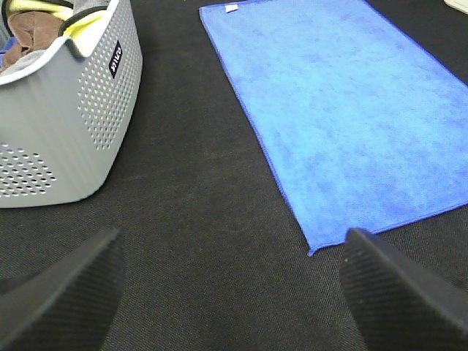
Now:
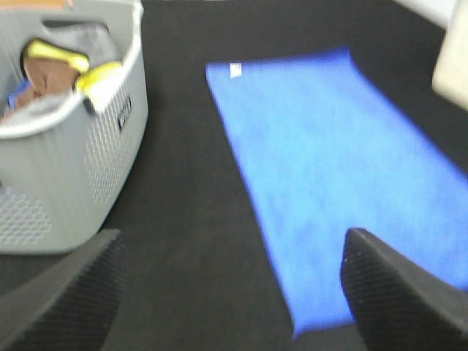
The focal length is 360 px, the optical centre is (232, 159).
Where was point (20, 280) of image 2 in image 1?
[35, 233]
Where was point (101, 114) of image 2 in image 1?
[88, 57]
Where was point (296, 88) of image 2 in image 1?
[296, 18]
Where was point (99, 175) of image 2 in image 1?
[97, 123]
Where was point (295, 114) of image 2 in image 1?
[296, 46]
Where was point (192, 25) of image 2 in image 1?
out of view
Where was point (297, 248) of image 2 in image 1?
[307, 179]
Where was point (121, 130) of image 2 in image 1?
[113, 74]
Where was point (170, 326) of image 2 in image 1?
[186, 262]
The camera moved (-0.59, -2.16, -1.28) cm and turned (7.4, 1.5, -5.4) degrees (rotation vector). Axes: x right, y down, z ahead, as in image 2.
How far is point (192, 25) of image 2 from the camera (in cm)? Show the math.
Same point in image 1: out of view, so can't triangulate
Estimated depth ≈ 100.4 cm
